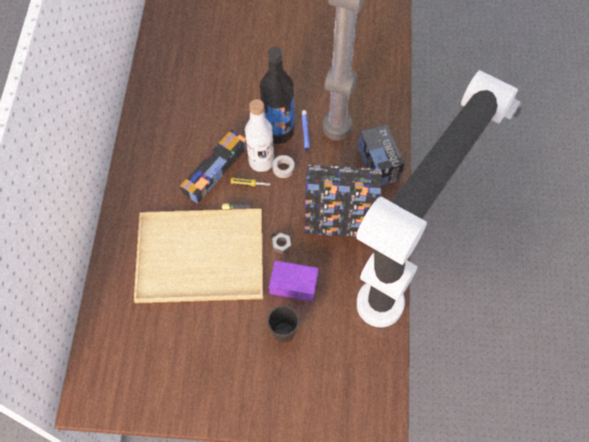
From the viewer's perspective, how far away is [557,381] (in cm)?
220.7

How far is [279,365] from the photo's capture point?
5.182 ft

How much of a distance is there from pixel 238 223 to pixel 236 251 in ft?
0.237

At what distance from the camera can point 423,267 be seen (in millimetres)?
2371

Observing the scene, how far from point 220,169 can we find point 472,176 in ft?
3.575

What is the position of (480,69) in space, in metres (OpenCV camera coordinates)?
(0.679, -0.552, 2.713)

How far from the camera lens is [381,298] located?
1.520m

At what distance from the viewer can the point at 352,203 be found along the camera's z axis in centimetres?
156.3

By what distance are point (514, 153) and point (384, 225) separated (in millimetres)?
1549

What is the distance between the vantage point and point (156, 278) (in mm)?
1665

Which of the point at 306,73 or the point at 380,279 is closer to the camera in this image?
the point at 380,279

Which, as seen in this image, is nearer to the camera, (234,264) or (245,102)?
(234,264)

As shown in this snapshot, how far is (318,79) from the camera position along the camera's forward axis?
190.7 centimetres

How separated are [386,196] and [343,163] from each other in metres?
0.135

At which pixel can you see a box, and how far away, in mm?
(340, 198), 1548 mm

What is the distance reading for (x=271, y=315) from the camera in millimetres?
1553

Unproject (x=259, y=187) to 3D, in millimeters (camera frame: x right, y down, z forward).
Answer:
(-82, -80, 1769)

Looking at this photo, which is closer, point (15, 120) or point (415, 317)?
point (15, 120)
